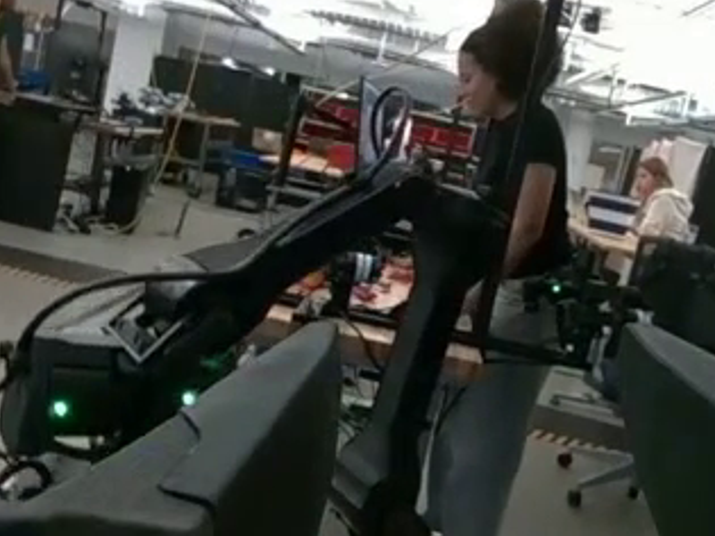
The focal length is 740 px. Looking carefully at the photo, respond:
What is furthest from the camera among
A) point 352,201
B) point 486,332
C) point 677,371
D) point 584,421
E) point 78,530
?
point 584,421

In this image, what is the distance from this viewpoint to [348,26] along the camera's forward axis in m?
5.565

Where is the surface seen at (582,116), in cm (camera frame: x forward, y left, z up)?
(516.3, -163.2, 109.4)

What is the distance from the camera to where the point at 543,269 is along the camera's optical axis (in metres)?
1.814

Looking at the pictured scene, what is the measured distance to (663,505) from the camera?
0.090 meters

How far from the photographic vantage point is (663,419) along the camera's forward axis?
8.8cm

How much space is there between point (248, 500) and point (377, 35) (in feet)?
18.979

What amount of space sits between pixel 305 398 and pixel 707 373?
47mm

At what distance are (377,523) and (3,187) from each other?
5631 mm

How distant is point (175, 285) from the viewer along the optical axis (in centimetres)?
53.5

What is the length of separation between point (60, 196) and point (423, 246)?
18.093 feet

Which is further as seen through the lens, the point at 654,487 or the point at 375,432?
the point at 375,432

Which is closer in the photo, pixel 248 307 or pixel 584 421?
pixel 248 307

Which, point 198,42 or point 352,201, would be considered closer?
point 352,201

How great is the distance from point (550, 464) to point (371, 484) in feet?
9.537

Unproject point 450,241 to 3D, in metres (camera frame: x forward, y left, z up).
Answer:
(0.630, -0.081, 0.023)

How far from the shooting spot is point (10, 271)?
185.96 inches

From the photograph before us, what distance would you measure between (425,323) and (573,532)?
2460 millimetres

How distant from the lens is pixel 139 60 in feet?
18.852

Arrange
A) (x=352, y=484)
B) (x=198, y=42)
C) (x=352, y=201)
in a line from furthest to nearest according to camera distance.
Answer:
(x=198, y=42)
(x=352, y=484)
(x=352, y=201)

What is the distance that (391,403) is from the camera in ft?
2.210

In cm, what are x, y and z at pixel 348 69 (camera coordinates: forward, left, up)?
(564.5, 6.1, 153.6)

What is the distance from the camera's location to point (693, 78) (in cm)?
493.8
